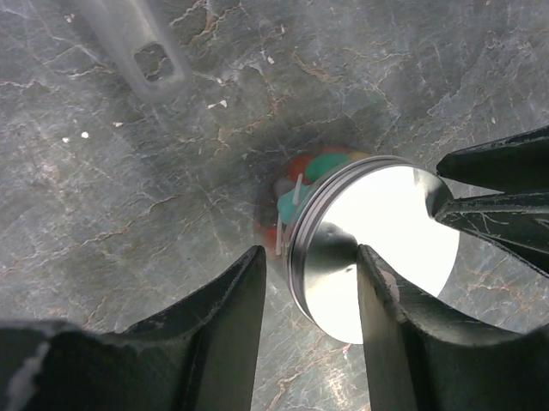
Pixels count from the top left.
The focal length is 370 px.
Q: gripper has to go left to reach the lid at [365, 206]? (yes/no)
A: no
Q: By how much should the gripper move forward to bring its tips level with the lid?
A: roughly 1.2 cm
